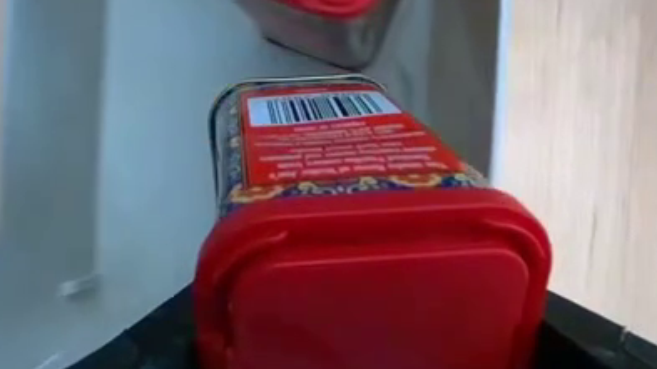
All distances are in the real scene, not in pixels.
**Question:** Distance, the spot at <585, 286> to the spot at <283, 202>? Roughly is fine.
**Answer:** The segment joining the spot at <585, 286> and the spot at <283, 202> has a length of 0.17 m.

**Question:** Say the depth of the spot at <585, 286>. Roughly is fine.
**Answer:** The camera sees the spot at <585, 286> at a depth of 0.20 m.

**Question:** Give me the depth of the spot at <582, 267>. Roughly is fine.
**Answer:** The camera's distance to the spot at <582, 267> comes out to 0.20 m.

